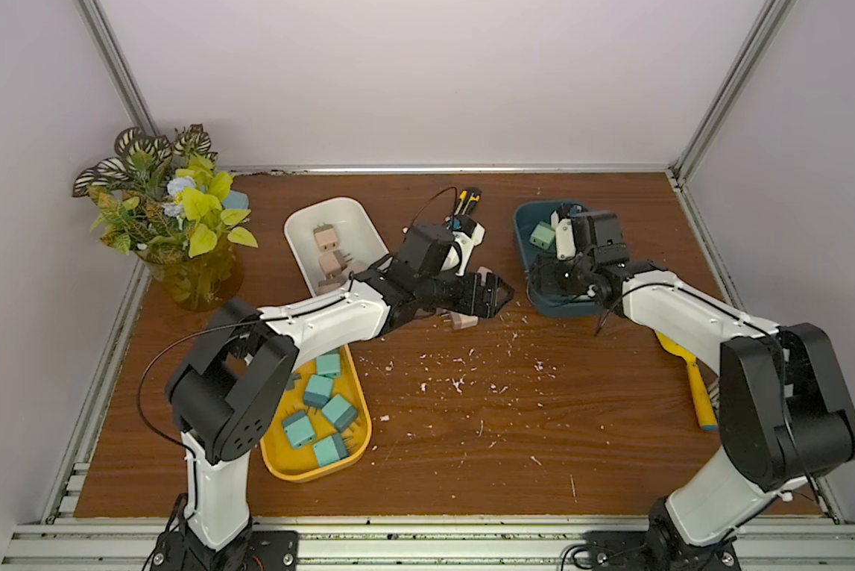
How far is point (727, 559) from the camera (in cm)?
74.0
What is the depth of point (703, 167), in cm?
120.2
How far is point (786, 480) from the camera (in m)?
0.466
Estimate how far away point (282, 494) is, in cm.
80.2
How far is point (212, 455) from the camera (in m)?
0.500
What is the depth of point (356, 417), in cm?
86.6
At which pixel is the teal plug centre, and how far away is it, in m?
(318, 389), 0.887 m
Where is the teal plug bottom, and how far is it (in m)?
(340, 413), 0.856 m
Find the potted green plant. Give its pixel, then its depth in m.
(168, 202), 0.848 m
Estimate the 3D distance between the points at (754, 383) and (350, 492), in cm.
57.3
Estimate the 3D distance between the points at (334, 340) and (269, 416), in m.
0.108
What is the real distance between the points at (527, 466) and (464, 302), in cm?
27.5
